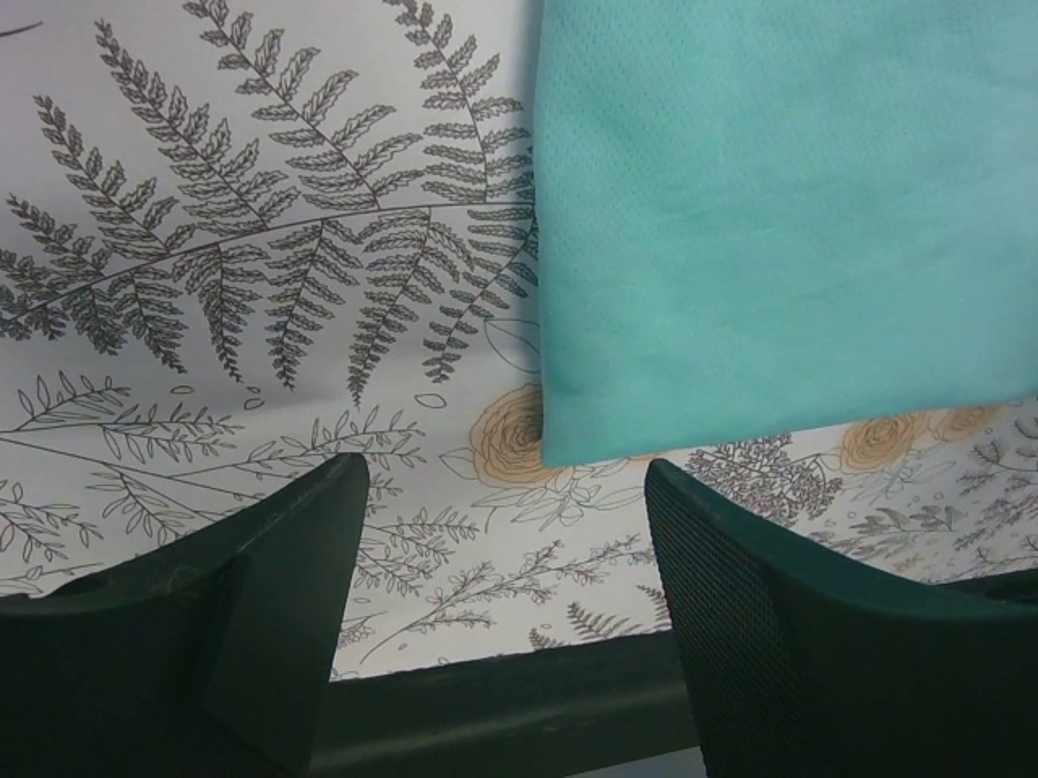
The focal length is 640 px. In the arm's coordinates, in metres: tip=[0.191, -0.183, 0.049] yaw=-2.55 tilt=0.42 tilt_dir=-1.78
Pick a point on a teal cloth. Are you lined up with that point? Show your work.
Teal cloth: pixel (787, 187)
Going straight down, the gripper lands at: (463, 390)
Offset right in the picture ≈ 0.075 m
Offset up in the picture ≈ 0.057 m
Picture right, in the arm's axes = (cos(yaw), sin(yaw)) = (cos(-2.55), sin(-2.55)) = (-0.830, -0.558)
Picture up, in the arm's axes = (-sin(yaw), cos(yaw)) = (0.558, -0.830)
Move = offset right × picture right + offset up × picture up = 0.075 × (-0.830, -0.558) + 0.057 × (0.558, -0.830) = (-0.030, -0.089) m
Goal = tip + move = (0.191, -0.183) + (-0.030, -0.089) = (0.161, -0.272) m
Distance to move = √((-0.030)² + (-0.089)²) = 0.094 m
Lined up (within 0.02 m)? 0.094 ≥ 0.02, so no
